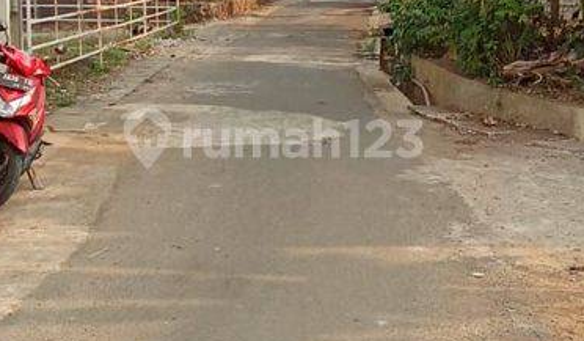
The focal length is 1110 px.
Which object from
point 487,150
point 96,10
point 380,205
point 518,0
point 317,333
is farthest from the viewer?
point 96,10

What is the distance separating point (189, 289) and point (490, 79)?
7258 millimetres

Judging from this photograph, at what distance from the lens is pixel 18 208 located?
25.7 ft

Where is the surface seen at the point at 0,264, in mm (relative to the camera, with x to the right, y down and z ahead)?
(-1692, 547, 6436)

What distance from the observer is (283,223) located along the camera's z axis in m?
7.37

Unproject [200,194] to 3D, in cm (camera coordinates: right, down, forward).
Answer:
(-69, 18, 829)

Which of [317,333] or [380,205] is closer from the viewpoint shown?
[317,333]

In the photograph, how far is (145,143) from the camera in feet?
33.8

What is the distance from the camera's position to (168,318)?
548 cm

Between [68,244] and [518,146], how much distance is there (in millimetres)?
5016

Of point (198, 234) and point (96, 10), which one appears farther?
point (96, 10)

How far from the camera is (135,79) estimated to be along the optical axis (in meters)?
15.1

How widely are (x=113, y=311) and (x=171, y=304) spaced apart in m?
0.30

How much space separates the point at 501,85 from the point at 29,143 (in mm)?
6026

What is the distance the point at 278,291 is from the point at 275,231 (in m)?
1.30

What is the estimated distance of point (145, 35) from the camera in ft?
65.3

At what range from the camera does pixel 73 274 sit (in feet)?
20.6

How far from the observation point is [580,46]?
12.5m

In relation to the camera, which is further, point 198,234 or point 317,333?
point 198,234

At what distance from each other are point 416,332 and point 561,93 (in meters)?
6.93

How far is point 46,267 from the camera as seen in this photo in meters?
6.40

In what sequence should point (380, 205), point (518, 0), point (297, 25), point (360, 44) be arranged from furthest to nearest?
point (297, 25)
point (360, 44)
point (518, 0)
point (380, 205)

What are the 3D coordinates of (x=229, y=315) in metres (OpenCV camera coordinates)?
(-0.31, 0.72, 5.52)
